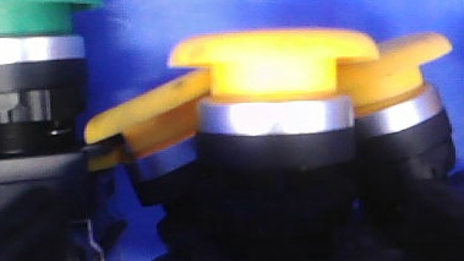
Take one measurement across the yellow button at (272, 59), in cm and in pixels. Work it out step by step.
Physical size ≈ 1.2 cm
Edge pixels: (272, 30), (274, 100)
Apparent size = sqrt((274 - 272)^2 + (100 - 30)^2) = 70 px
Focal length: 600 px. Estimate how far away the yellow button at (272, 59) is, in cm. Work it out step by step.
Distance from the camera = focal length * physical size / apparent size = 600 * 1.2 / 70 = 10.3 cm
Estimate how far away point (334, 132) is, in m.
0.10
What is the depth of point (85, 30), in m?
0.16
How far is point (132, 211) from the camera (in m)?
0.15
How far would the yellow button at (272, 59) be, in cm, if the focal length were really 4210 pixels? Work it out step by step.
Distance from the camera = focal length * physical size / apparent size = 4210 * 1.2 / 70 = 72.2 cm
